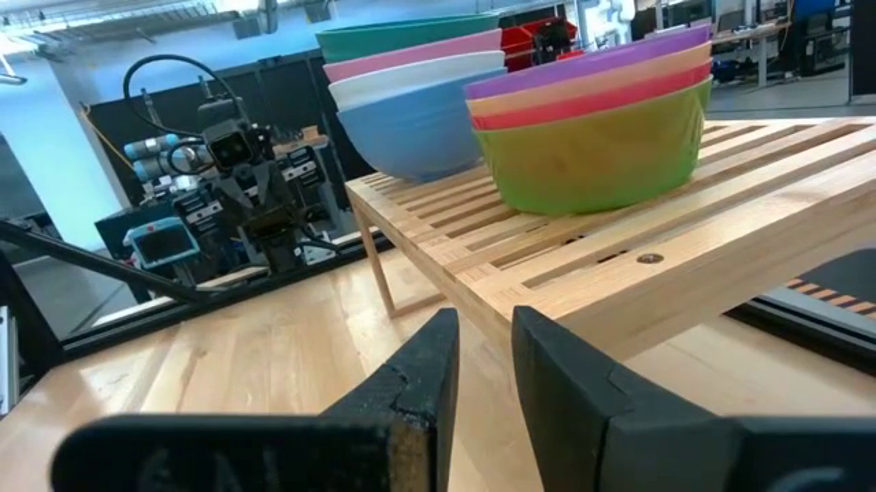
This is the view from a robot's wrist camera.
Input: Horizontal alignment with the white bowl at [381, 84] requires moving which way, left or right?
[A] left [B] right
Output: [A]
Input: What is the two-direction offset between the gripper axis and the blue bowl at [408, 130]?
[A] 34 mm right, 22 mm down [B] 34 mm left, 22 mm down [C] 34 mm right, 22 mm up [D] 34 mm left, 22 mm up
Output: [D]
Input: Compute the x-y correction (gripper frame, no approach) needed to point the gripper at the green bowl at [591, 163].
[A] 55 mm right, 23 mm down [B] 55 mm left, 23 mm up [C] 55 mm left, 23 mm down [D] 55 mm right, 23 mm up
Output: [D]
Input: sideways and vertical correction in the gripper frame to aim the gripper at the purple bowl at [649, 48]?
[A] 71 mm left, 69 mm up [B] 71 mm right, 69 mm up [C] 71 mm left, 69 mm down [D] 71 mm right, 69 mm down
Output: [B]
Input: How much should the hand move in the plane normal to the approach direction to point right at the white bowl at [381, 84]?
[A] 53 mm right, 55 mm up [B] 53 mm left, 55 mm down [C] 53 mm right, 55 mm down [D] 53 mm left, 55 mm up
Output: [D]
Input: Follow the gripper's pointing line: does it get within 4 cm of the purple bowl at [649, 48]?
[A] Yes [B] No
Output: [B]
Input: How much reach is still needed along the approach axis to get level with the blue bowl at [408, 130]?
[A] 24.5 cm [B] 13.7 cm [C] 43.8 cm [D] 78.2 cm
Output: [A]
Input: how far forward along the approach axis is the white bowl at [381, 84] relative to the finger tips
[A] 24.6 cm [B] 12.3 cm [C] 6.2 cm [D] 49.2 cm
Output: [A]
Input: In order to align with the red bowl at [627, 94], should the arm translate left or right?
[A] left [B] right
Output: [B]
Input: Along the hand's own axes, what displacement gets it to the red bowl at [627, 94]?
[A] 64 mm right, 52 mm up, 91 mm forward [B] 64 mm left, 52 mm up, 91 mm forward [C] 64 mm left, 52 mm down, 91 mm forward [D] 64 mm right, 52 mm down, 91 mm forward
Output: [A]
